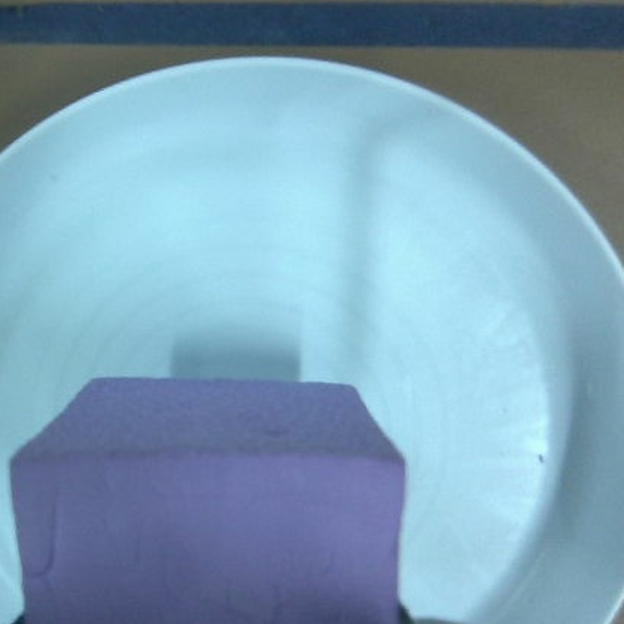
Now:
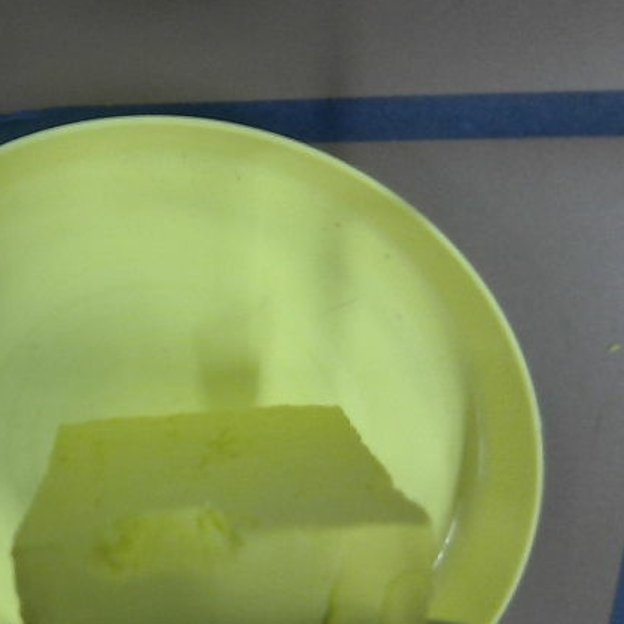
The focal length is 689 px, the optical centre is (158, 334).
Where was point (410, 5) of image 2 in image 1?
out of view
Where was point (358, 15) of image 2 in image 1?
out of view
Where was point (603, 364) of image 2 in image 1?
out of view
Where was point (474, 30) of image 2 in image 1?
out of view
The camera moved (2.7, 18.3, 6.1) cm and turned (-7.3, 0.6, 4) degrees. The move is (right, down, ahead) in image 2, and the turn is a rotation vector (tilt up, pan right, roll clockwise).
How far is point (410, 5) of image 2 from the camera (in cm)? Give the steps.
Same point in image 1: out of view, so can't triangulate
Depth ≈ 16.9 cm
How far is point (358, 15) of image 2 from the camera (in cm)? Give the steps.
Same point in image 1: out of view, so can't triangulate
Depth ≈ 17.0 cm
